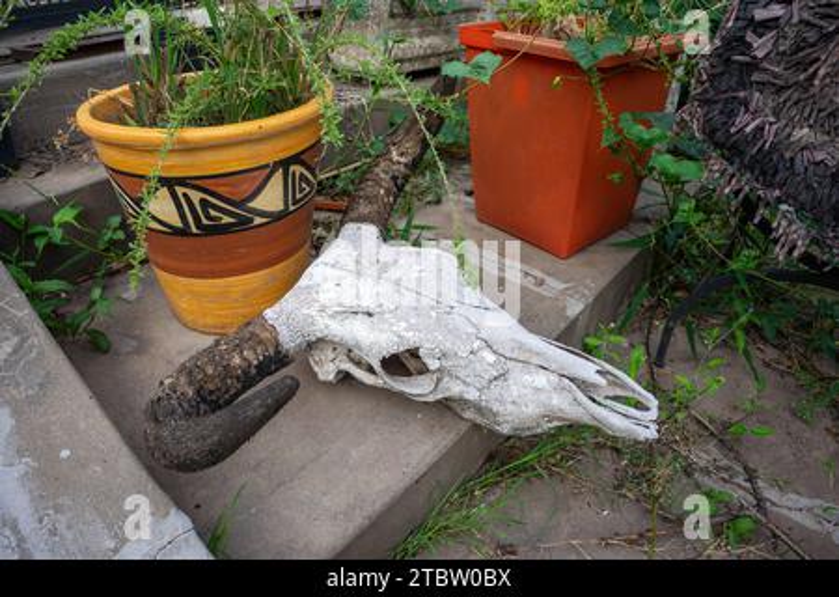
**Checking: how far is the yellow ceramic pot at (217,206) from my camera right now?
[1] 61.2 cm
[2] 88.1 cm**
[2] 88.1 cm

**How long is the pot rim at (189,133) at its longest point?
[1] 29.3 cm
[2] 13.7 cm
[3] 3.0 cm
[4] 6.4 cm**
[1] 29.3 cm

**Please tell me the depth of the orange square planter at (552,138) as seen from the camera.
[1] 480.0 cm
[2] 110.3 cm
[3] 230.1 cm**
[2] 110.3 cm

